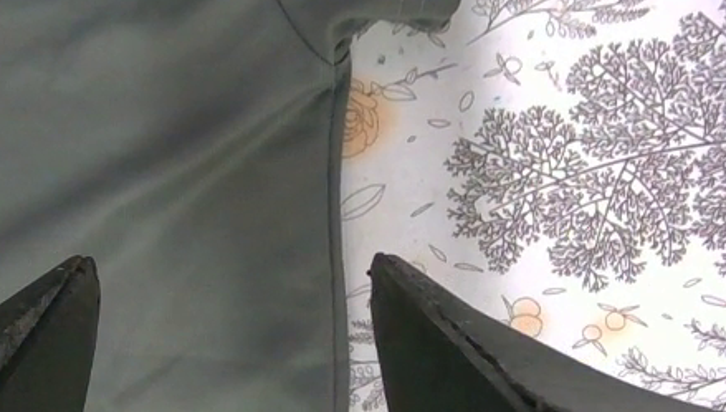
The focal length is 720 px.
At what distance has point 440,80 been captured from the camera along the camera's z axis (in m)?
0.264

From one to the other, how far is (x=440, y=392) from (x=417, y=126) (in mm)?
172

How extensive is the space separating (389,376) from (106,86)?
17.9cm

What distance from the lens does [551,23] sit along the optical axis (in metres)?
0.263

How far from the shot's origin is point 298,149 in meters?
0.263

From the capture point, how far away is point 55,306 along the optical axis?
0.108 m

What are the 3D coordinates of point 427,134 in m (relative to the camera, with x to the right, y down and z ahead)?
(0.022, -0.026, 0.266)

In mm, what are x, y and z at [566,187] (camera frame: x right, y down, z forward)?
(70, -7, 267)

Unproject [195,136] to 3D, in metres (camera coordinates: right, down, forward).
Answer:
(-0.063, -0.026, 0.263)

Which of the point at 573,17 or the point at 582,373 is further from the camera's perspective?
the point at 573,17

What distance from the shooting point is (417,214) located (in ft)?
0.880

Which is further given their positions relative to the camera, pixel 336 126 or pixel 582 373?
pixel 336 126

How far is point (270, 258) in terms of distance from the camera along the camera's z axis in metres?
0.266

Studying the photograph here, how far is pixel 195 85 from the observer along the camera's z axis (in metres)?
0.261

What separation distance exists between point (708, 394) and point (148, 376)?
201 mm

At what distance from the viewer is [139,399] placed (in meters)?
0.272

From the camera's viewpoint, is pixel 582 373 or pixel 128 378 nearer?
pixel 582 373

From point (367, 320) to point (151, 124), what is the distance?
11.0 cm

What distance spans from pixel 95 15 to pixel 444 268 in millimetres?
162

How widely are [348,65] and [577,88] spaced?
0.080 metres

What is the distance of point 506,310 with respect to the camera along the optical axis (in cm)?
27.1
